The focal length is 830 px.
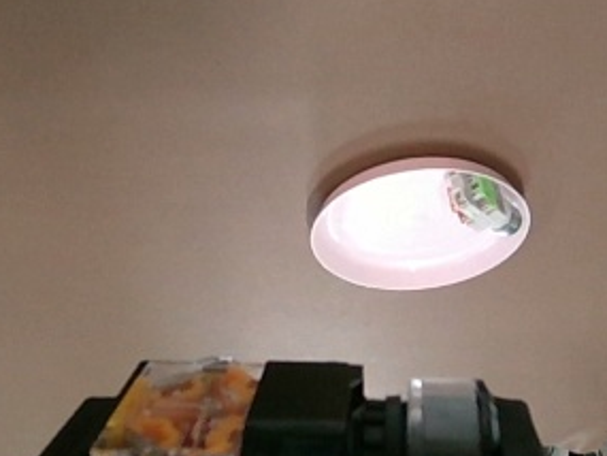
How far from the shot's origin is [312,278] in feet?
2.568

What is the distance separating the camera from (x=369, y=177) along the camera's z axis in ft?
2.080

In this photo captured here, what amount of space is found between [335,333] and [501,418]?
0.742 m

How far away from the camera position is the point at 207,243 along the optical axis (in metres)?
0.724

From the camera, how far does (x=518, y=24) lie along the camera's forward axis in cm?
51.7

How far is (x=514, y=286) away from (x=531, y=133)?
0.244 m

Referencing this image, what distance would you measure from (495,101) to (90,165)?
0.303 m

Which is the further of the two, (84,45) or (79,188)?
(79,188)

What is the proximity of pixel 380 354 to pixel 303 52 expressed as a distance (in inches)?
18.99

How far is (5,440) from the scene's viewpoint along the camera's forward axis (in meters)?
1.101

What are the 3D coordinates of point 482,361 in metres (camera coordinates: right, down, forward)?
(0.208, 0.153, 0.964)

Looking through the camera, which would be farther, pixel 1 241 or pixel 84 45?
pixel 1 241

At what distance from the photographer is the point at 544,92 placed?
573 millimetres

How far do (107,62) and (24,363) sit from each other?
48.4 centimetres

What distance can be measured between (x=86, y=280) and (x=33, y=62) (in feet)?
0.926

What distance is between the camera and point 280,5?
19.60 inches

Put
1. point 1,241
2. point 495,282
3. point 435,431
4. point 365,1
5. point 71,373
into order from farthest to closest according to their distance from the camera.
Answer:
point 71,373 → point 495,282 → point 1,241 → point 365,1 → point 435,431

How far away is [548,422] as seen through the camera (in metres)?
1.150

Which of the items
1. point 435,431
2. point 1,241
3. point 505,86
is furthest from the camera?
point 1,241

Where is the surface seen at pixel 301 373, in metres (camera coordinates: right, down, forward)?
(0.000, 0.026, 0.152)

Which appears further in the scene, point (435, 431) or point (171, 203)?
point (171, 203)

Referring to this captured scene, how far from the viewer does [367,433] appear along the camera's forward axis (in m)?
0.139

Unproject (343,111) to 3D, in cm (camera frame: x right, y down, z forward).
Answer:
(2.9, -8.3, 58.4)
